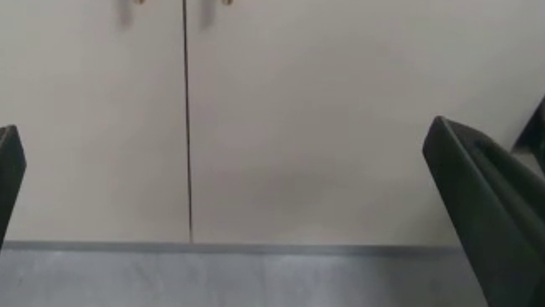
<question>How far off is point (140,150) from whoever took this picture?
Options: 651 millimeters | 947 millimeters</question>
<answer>651 millimeters</answer>
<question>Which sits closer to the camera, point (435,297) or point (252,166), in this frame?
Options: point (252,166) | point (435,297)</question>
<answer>point (252,166)</answer>
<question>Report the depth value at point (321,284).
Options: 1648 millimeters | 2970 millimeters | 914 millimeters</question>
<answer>914 millimeters</answer>
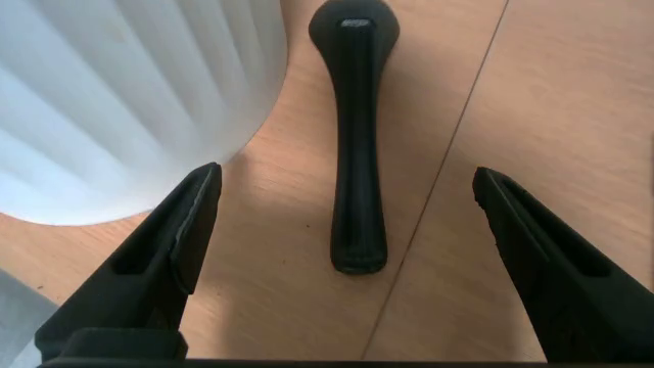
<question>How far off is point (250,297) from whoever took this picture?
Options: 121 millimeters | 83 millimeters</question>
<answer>121 millimeters</answer>
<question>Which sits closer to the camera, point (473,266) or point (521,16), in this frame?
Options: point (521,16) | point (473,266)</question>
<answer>point (473,266)</answer>
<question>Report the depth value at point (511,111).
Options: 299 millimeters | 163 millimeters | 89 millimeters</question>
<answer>163 millimeters</answer>
